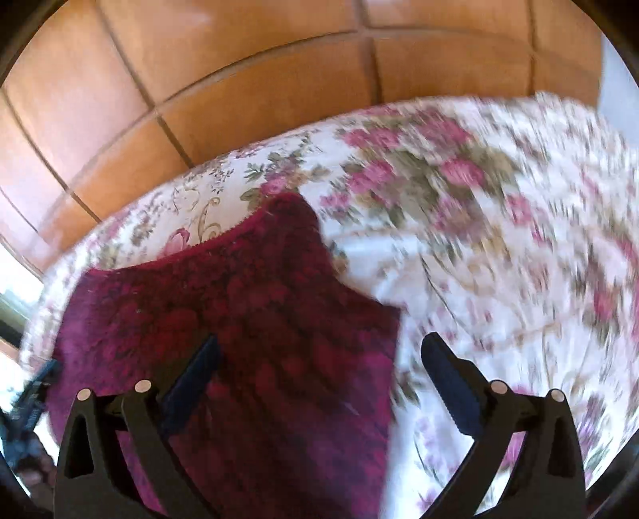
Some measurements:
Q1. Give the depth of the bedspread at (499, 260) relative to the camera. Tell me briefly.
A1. 16.5 cm.

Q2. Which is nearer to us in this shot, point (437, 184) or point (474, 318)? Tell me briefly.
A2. Point (474, 318), by the look of it.

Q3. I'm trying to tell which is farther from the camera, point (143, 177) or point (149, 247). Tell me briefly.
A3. Farther: point (143, 177)

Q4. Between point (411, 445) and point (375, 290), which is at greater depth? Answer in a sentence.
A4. I'd go with point (375, 290).

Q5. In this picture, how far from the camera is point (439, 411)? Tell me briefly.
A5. Around 12.0 cm.

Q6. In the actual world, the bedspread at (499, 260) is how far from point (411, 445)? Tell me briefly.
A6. Looks like 15.7 cm.

